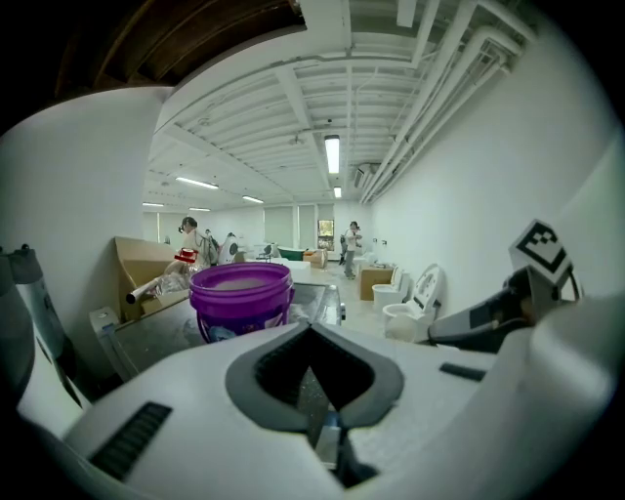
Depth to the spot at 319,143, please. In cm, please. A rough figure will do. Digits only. 210
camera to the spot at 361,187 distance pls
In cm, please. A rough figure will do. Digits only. 398
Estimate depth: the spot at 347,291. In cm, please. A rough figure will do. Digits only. 318
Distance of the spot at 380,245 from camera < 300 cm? no
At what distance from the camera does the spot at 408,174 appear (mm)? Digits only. 2190
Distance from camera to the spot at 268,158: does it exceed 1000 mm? yes
